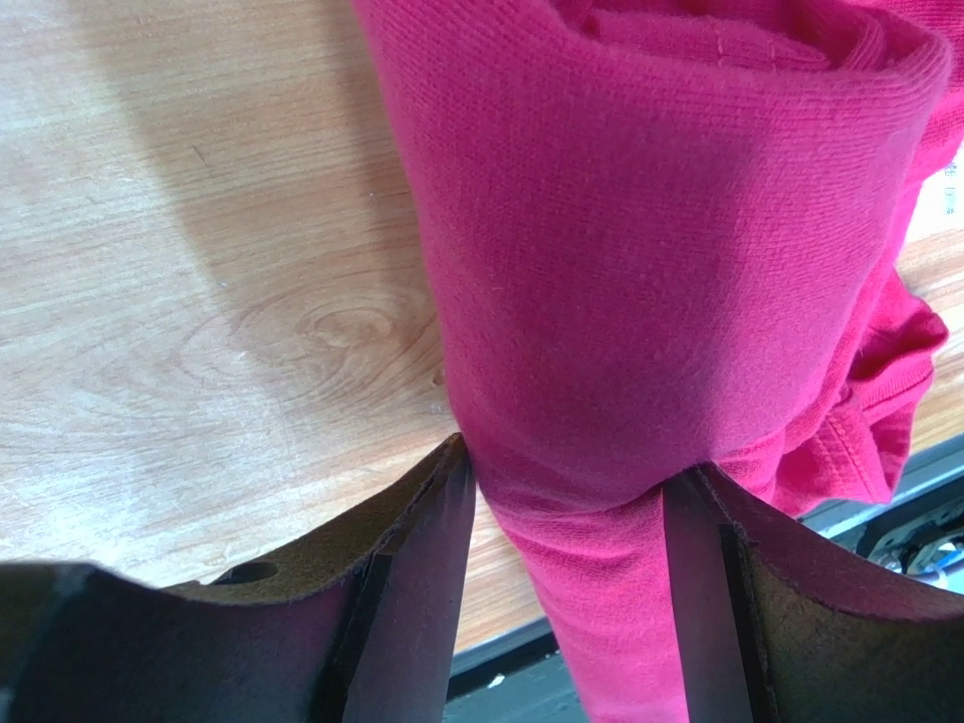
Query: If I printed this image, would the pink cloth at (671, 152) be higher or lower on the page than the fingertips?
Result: higher
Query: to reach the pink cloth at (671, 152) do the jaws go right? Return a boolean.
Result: true
